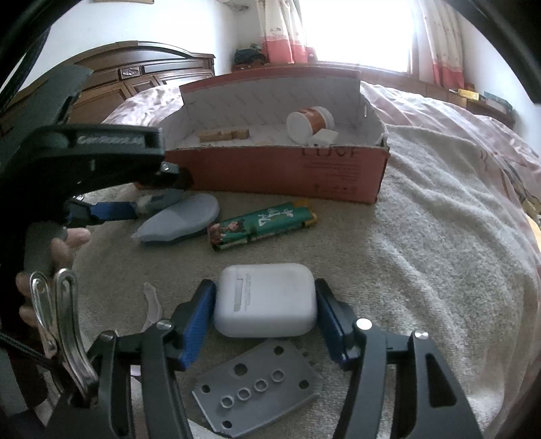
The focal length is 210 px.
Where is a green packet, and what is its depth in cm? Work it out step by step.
Position in the image: (265, 223)
Edges: (209, 238), (311, 210)
Span in the image = √((311 − 209)² + (238 − 210)²) = 106 px
True span ≈ 7.6 cm
Depth = focal length × true span / span in the image = 210 × 7.6 / 106 = 15.1 cm
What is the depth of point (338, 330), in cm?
7.2
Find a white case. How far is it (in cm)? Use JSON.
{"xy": [263, 301], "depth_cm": 9.9}
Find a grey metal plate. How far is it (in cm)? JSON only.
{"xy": [245, 393], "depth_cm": 8.0}
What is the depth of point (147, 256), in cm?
15.4
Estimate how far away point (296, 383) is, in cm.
8.1
